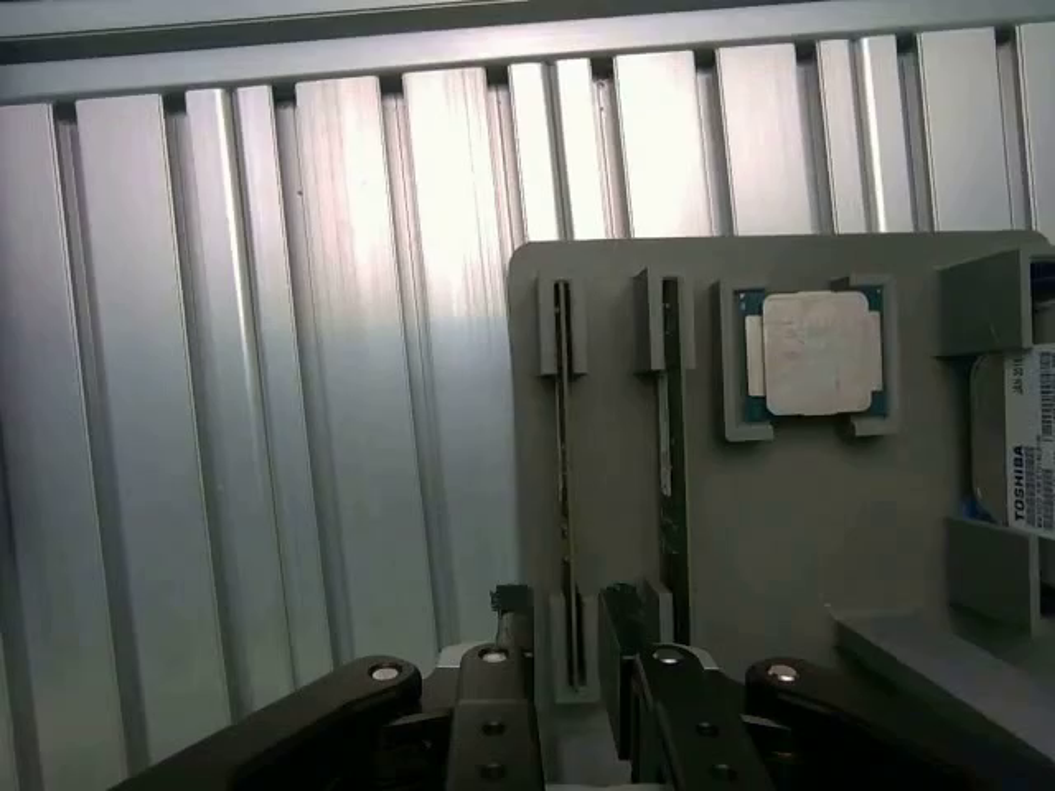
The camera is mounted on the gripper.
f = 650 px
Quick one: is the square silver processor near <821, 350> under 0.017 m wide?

no

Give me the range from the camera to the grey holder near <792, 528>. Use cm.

24.0

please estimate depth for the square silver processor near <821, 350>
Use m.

0.227

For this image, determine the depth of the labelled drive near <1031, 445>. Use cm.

20.9

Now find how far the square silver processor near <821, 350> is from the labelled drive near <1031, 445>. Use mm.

71

